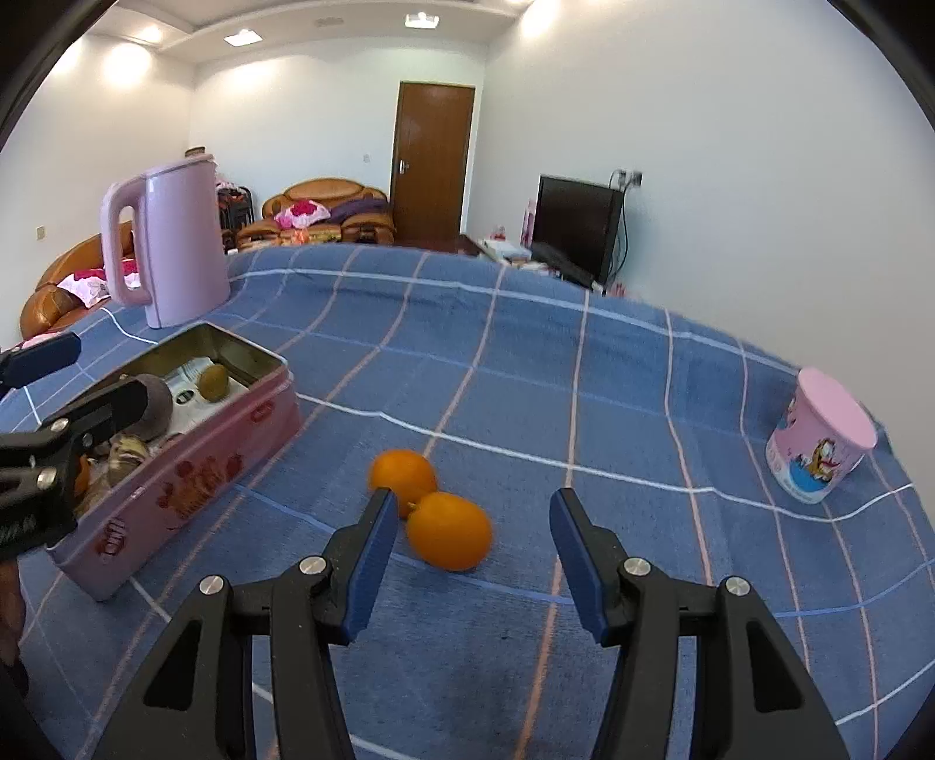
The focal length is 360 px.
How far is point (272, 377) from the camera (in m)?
0.190
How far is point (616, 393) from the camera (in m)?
0.297
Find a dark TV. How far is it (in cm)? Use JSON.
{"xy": [576, 214], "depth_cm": 152.5}
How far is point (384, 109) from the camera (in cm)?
296.8
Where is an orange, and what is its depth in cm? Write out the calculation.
Position in the image: (449, 531)
Edges: (409, 516), (490, 548)
Size in the image = √((490 - 409)² + (548 - 516)²) = 87 px
Real size ≈ 3.9 cm
Depth = focal length · real size / size in the image = 360 · 3.9 / 87 = 16.1 cm
